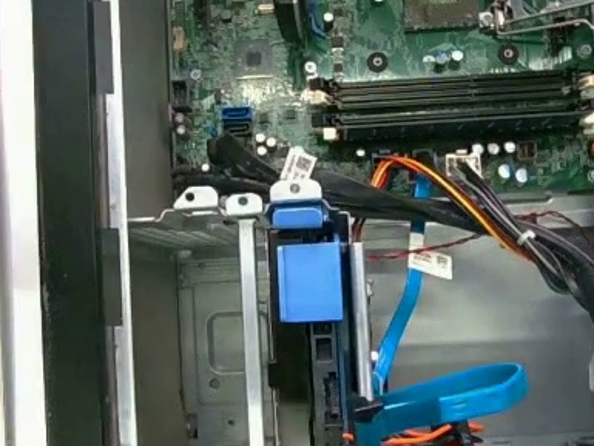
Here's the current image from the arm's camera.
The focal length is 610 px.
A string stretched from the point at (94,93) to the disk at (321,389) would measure 12.4 centimeters.
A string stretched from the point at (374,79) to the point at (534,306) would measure 16.2 centimeters.
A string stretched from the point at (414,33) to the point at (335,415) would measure 23.7 centimeters.
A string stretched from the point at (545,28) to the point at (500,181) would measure 8.9 centimeters.
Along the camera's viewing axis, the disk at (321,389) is 20.7 centimeters out.
